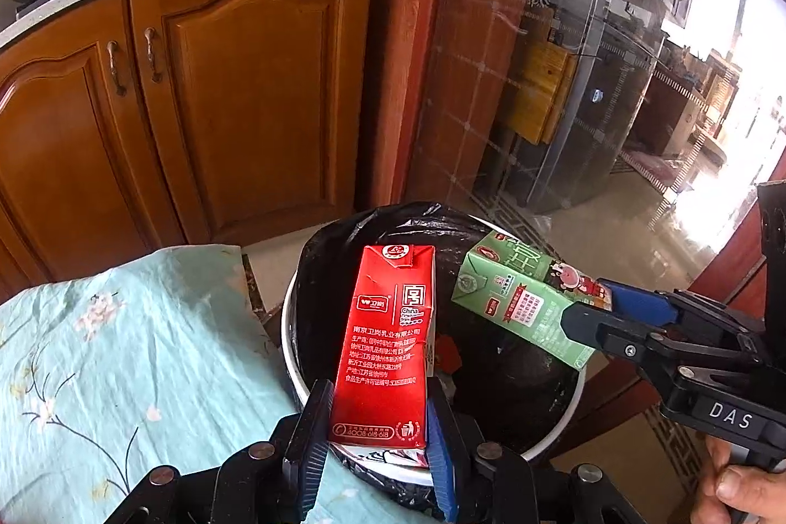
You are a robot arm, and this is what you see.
Q1. The red milk carton and the white trash bin: which is further from the camera?
A1. the white trash bin

Q2. Can I get the width of the red milk carton in inches?
A2. 1.1 inches

Q3. Camera-to-pale blue floral cloth range in inches?
A3. 7.2 inches

